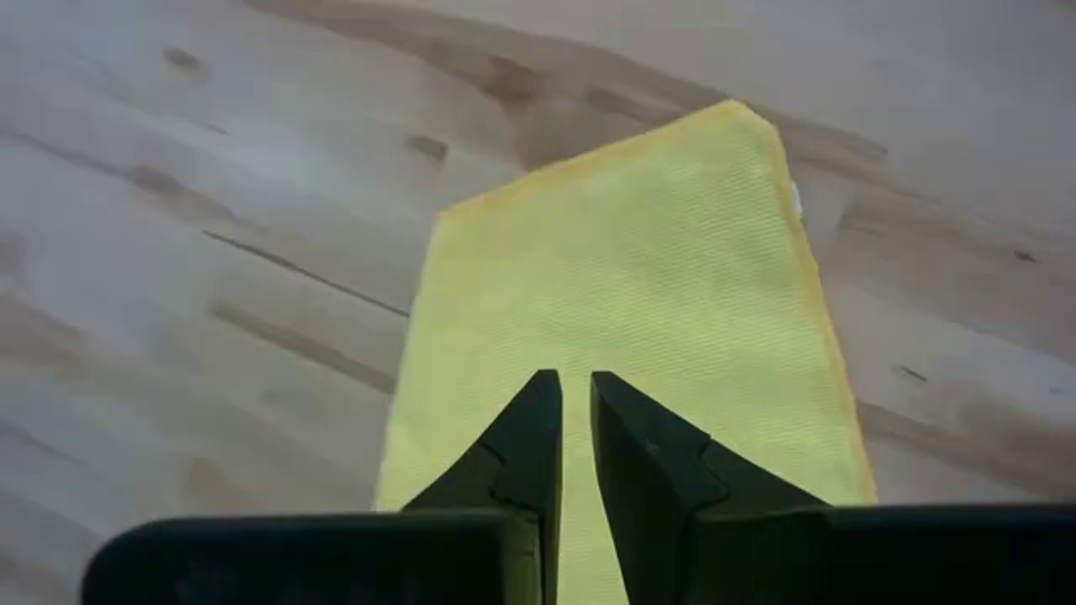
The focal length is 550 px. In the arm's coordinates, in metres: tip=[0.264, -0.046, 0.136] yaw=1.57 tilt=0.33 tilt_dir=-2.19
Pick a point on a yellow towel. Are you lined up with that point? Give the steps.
Yellow towel: at (626, 266)
Where the gripper would land: (644, 288)
Offset right in the picture ≈ -0.009 m
Offset up in the picture ≈ 0.009 m
Picture right, in the arm's axes = (cos(yaw), sin(yaw)) = (cos(1.57), sin(1.57)) = (0.001, 1.000)
Picture up, in the arm's axes = (-sin(yaw), cos(yaw)) = (-1.000, 0.001)
Move = offset right × picture right + offset up × picture up = -0.009 × (0.001, 1.000) + 0.009 × (-1.000, 0.001) = (-0.009, -0.009) m
Target = tip + move = (0.264, -0.046) + (-0.009, -0.009) = (0.255, -0.055) m
Length of the move = √((-0.009)² + (-0.009)²) = 0.013 m
Lined up (within 0.02 m)? 0.013 < 0.02, so yes
